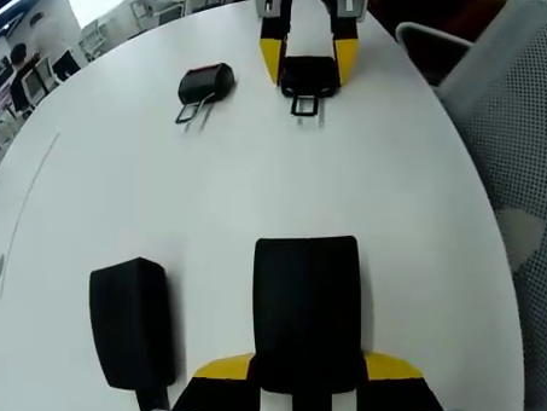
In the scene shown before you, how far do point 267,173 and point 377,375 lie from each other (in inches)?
5.60

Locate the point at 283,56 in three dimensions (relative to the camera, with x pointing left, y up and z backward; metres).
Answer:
(-0.005, 0.144, -0.217)

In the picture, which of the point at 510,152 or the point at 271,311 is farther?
the point at 510,152

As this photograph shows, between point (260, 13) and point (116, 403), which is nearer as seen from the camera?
point (116, 403)

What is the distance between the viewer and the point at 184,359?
0.124m

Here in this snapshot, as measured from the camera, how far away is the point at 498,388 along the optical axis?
0.077 meters

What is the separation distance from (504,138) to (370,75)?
146 millimetres

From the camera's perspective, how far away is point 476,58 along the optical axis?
0.154 metres

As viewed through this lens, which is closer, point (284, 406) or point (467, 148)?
point (284, 406)

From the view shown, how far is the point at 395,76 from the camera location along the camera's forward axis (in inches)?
8.81

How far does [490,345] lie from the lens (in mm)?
93

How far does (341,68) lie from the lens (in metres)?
0.205

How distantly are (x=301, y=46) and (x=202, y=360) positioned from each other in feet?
1.105

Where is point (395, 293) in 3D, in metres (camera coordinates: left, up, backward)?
(-0.067, -0.048, -0.124)

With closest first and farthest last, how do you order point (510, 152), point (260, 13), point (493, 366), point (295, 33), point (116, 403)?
point (493, 366)
point (116, 403)
point (510, 152)
point (260, 13)
point (295, 33)

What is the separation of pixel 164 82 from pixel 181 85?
0.086 meters

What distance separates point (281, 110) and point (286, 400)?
213mm

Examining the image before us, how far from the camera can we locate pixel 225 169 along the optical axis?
18.8 cm

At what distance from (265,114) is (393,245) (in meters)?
0.150

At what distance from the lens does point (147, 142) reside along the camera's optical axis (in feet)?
0.746

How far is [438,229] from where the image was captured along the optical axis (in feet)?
0.450

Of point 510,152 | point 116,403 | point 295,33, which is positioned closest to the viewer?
point 116,403

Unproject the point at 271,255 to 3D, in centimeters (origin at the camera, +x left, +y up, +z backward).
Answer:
(0.1, -2.2, -11.3)
